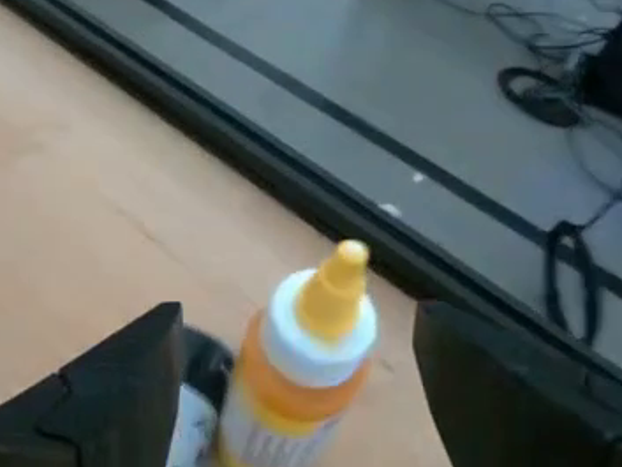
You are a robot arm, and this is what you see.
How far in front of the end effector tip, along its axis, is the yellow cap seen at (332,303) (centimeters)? 2.0 centimeters
